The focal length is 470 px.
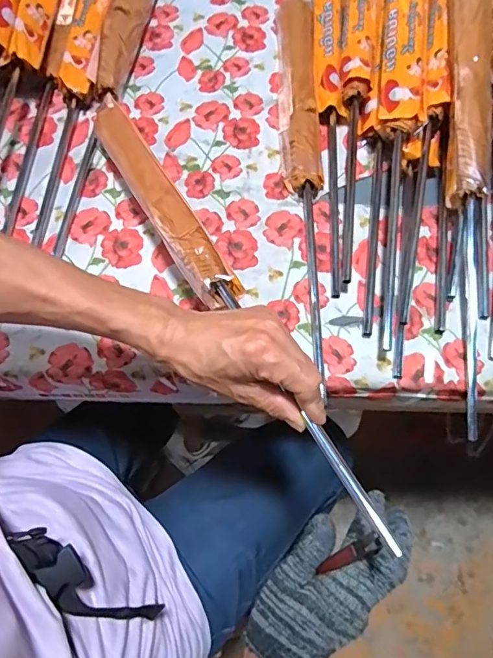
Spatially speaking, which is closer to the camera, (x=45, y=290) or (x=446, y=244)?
(x=45, y=290)

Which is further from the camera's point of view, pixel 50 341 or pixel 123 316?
pixel 50 341

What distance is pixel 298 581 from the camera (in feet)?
1.197

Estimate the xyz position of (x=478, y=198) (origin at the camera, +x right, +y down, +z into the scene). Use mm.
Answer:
(252, -142, 509)

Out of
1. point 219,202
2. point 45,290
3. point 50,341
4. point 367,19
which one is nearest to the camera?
point 45,290

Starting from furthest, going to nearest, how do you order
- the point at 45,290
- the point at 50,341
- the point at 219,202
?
the point at 219,202, the point at 50,341, the point at 45,290

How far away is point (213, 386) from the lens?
355 mm

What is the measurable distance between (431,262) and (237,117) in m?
0.315

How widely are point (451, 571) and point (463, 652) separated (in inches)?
6.32

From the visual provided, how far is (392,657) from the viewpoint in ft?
3.408

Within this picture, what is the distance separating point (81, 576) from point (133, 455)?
0.311 m

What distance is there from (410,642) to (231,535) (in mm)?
788

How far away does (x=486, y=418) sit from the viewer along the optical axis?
1.201 metres

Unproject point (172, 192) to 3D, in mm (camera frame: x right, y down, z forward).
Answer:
(-76, -140, 482)

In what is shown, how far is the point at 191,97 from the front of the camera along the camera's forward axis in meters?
0.633

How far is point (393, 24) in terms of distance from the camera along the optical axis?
0.596 metres

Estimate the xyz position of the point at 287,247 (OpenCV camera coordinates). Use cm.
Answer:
(4.8, -9.4, 54.4)

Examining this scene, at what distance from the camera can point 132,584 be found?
1.481 ft

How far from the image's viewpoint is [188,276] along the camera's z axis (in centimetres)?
44.2

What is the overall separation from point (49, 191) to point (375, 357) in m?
0.432

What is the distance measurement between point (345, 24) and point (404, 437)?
2.962 ft

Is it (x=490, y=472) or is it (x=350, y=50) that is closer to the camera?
(x=350, y=50)

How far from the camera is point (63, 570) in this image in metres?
0.373
